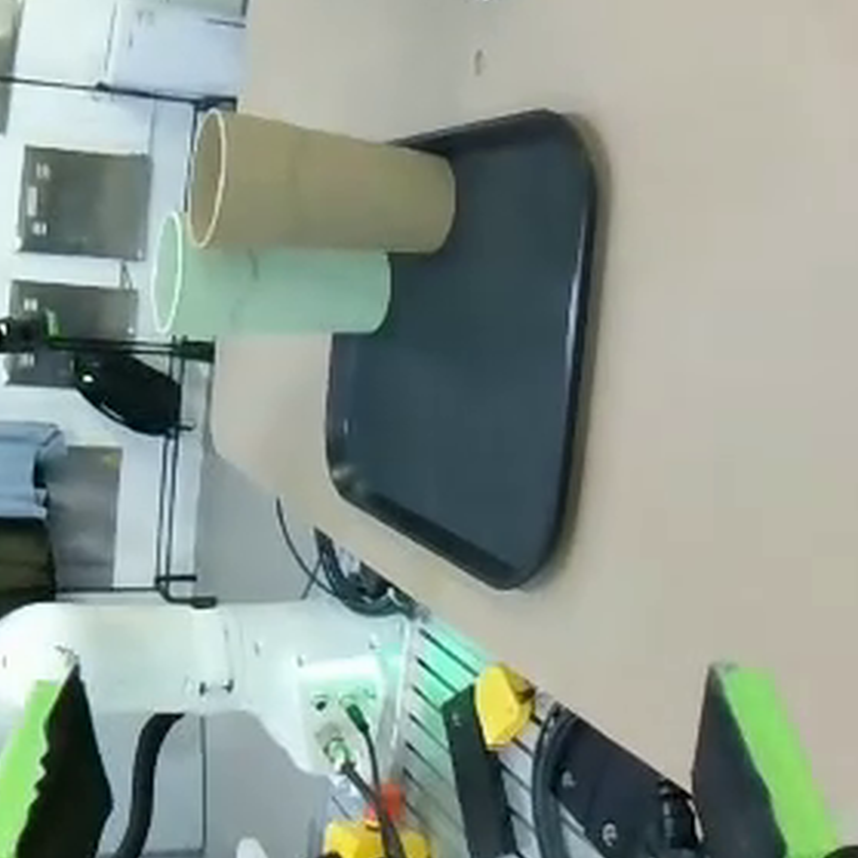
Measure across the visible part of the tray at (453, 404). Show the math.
Actual size ≈ 26.4 cm
Edges: (438, 551), (482, 123)
Size in pixels = sqrt((482 - 438)^2 + (551 - 123)^2) = 430 px
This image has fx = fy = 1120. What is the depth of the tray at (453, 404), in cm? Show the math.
Depth = focal length * actual size / size in pixels = 1120 * 26.4 / 430 = 68.8 cm
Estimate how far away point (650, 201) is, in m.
0.52
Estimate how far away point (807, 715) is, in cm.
40.3
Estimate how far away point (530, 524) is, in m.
0.60
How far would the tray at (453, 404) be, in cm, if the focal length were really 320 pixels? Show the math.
Depth = focal length * actual size / size in pixels = 320 * 26.4 / 430 = 19.6 cm
